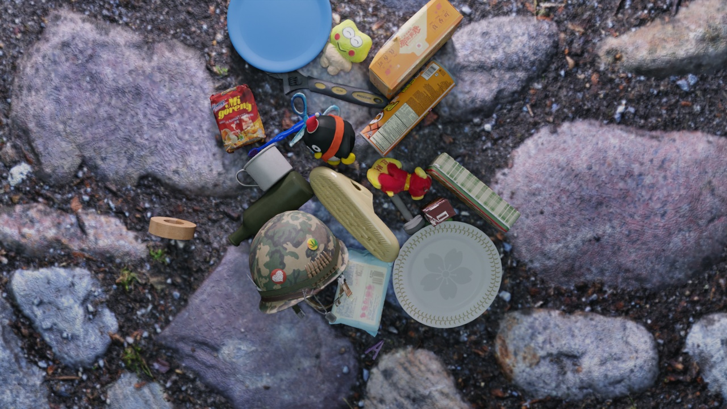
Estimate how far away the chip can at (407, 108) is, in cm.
109.6
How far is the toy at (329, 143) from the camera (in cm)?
108.5
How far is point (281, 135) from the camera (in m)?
1.127
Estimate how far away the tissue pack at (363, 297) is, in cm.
113.4
